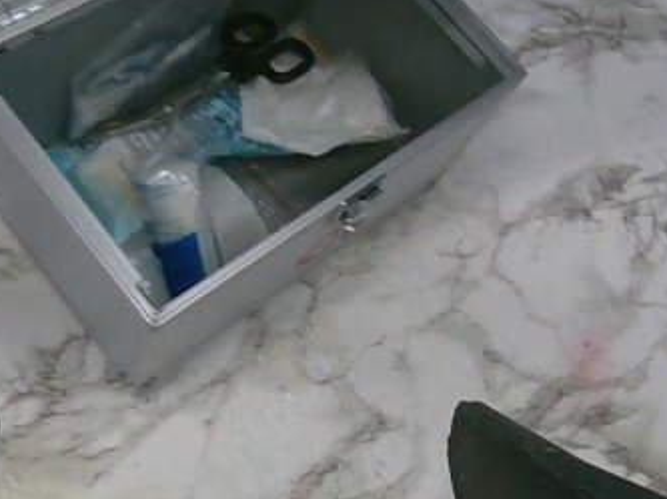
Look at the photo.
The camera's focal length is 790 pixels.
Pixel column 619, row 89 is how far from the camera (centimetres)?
That's 63 centimetres.

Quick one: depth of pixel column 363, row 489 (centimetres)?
44 centimetres from the camera.

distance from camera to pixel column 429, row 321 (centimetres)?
I'd estimate 50 centimetres.

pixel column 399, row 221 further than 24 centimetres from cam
yes

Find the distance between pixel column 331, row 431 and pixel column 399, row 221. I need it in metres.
Roughly 0.15 metres in a straight line.

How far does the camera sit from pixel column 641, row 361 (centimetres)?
53 centimetres, roughly.

